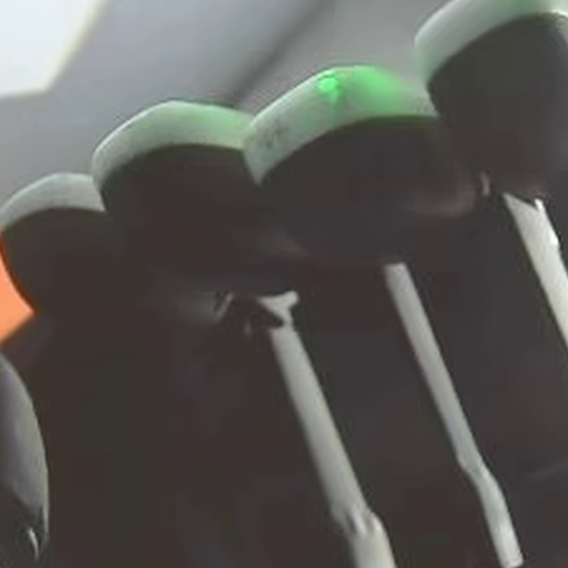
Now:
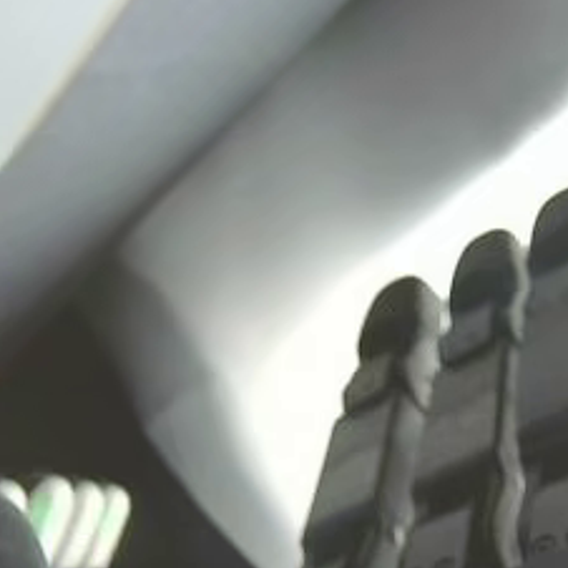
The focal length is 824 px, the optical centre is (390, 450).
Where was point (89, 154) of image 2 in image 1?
[145, 68]
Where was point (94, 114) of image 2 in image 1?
[147, 22]
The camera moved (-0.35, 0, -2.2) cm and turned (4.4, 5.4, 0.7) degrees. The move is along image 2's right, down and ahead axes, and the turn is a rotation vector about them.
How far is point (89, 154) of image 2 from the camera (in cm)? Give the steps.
In image 1: (145, 68)
Lens distortion: small
Corrected for the turn = (145, 68) rotated by (-4.4, -5.4, -0.7) degrees = (63, 135)
Parallax in x = 63 − 89 = -26 px
Pixels from centre = 63 − 390 = -327 px
Depth = (focal length × move right − pixels from centre × move ahead) / parallax = (824 × (-0.35) − (-327) × (-2.2)) / (-26) = (-288.4 − 719.4) / (-26) = -1007.8 / (-26) = 38.8 cm
